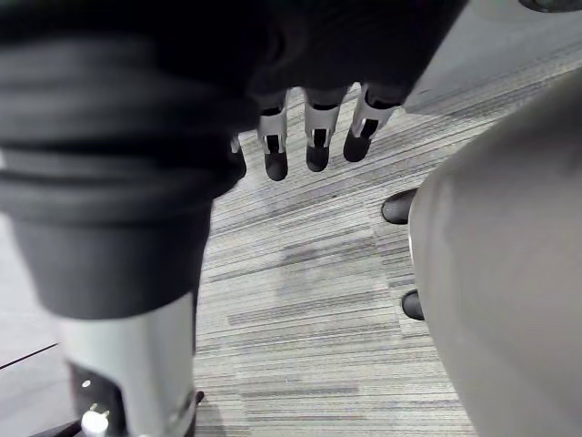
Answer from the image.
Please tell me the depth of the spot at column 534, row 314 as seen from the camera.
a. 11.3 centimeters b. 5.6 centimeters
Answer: a
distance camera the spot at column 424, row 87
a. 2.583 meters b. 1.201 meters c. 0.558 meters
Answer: c
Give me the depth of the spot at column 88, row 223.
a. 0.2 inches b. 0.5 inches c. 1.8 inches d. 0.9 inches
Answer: c
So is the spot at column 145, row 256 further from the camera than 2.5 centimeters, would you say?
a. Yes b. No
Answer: a
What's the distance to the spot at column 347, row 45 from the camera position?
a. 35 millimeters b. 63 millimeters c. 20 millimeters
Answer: b
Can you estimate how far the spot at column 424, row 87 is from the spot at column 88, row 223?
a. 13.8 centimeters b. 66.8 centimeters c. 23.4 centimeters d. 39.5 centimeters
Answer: b
